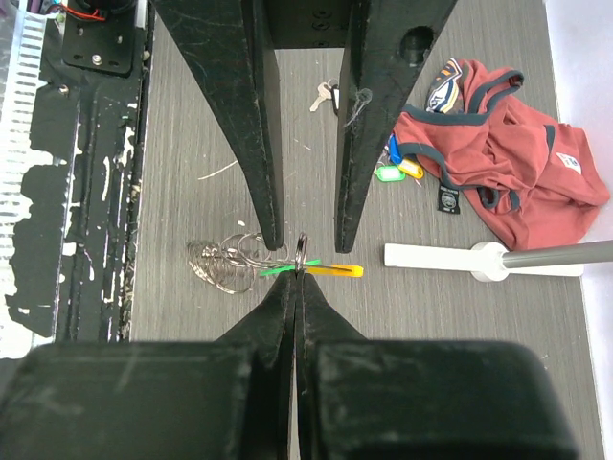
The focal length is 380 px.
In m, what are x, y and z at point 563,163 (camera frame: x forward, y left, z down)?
(0.624, -0.440, -0.119)

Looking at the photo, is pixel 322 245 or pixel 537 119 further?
pixel 537 119

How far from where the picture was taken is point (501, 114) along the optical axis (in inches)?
23.44

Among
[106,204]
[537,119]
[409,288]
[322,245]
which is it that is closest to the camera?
[106,204]

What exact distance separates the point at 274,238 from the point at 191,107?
1.237ft

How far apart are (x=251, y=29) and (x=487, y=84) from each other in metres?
0.59

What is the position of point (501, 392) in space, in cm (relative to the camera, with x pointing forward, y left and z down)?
(3.2, -1.7, 1.3)

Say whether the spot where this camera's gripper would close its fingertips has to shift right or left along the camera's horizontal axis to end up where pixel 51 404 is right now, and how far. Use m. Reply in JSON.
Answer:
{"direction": "left", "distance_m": 0.019}

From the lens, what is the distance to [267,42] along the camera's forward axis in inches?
3.86

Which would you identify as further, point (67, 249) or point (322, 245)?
point (322, 245)

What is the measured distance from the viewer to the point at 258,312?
0.10 meters

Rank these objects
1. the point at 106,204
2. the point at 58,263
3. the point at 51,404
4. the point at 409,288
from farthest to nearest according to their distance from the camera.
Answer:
the point at 409,288, the point at 106,204, the point at 58,263, the point at 51,404

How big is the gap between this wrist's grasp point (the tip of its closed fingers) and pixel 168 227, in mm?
314

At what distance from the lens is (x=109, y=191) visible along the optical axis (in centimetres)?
41.0

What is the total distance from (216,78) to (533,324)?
650 millimetres

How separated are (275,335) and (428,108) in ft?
1.85

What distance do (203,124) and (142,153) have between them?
8.2cm

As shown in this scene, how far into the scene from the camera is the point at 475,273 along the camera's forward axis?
1.815 ft

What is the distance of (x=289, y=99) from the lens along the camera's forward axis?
50.7cm

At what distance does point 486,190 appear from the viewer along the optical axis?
569 mm

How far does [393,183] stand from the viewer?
1.771 ft

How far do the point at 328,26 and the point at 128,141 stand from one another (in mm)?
367

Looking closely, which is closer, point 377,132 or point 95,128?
point 377,132

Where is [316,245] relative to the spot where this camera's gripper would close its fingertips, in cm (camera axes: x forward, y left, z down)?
(33.3, -2.2, -0.3)

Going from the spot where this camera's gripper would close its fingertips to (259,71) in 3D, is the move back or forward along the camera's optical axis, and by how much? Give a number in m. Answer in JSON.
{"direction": "back", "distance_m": 0.055}

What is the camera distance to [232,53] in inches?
3.49

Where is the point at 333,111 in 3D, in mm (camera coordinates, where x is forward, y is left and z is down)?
(527, -46, -172)
